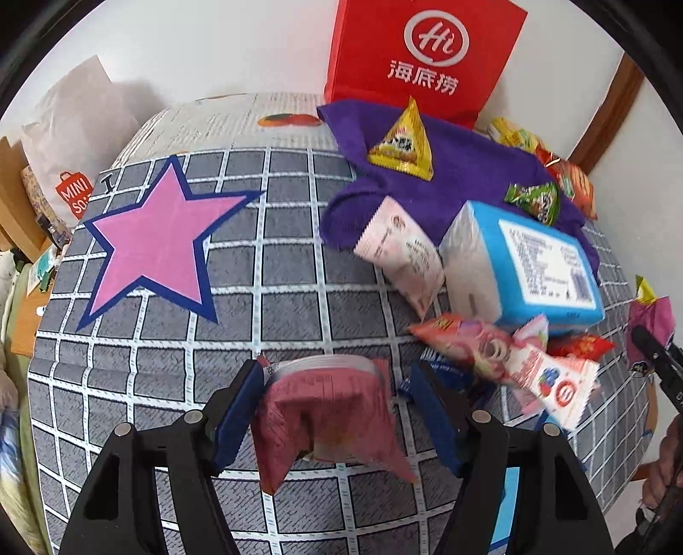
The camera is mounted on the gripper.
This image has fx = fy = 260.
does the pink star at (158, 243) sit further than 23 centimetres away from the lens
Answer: No.
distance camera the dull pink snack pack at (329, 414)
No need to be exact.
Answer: ~8 centimetres.
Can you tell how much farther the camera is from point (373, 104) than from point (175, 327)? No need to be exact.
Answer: ~12 centimetres.
